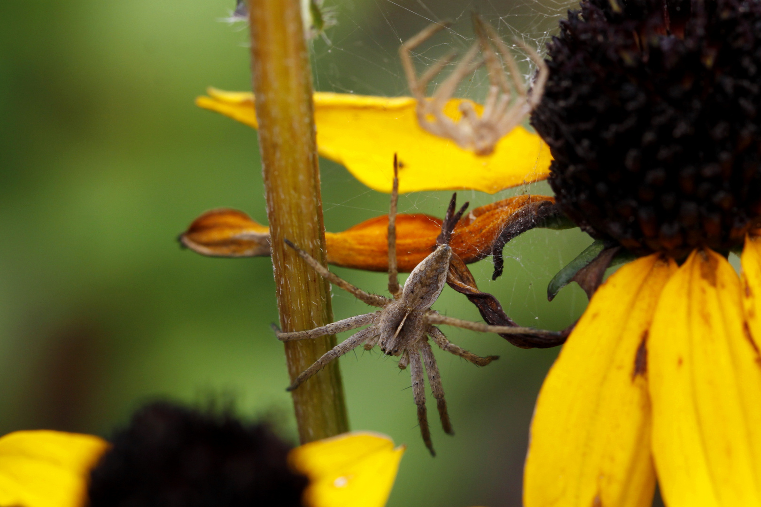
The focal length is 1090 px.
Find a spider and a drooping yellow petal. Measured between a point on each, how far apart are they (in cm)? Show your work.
Spider: pixel (402, 318), depth ≈ 10.6 cm
Drooping yellow petal: pixel (402, 134), depth ≈ 10.8 cm
Offset in the image plane ≈ 1.8 cm
Depth offset = 10.8 - 10.6 = 0.2 cm
Straight-line distance = √(offset in the image plane² + depth offset²) = √(1.8² + 0.2²) = 1.8 cm
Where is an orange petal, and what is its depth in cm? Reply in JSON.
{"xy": [362, 235], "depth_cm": 9.9}
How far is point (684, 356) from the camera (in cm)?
8.5
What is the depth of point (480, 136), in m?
0.083
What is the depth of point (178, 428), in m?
0.066
